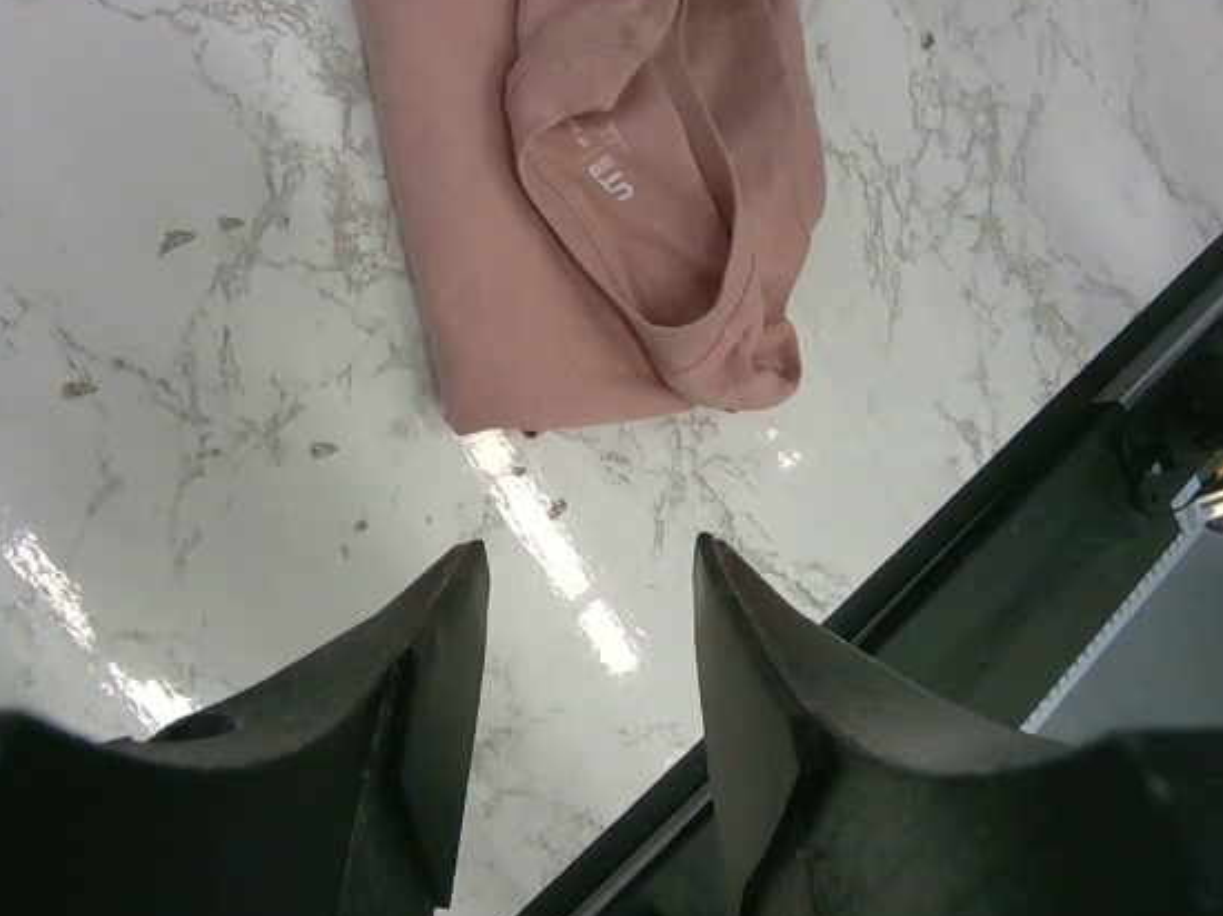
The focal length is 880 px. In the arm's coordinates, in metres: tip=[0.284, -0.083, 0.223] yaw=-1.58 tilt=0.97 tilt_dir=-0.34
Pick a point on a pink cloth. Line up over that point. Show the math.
Pink cloth: at (599, 127)
Going straight down, the gripper lands at: (356, 506)
Error right in the image ≈ 0.089 m
Error up in the image ≈ 0.152 m
Image right, in the arm's axes = (cos(yaw), sin(yaw)) = (cos(-1.58), sin(-1.58)) = (-0.009, -1.000)
Image up, in the arm's axes = (-sin(yaw), cos(yaw)) = (1.000, -0.009)
Move = error right × image right + error up × image up = 0.089 × (-0.009, -1.000) + 0.152 × (1.000, -0.009) = (0.151, -0.090) m
Target = tip + move = (0.284, -0.083) + (0.151, -0.090) = (0.435, -0.173) m
Distance to move = √(0.151² + (-0.090)²) = 0.176 m
Lined up before moving (within 0.02 m)? 0.176 ≥ 0.02, so no
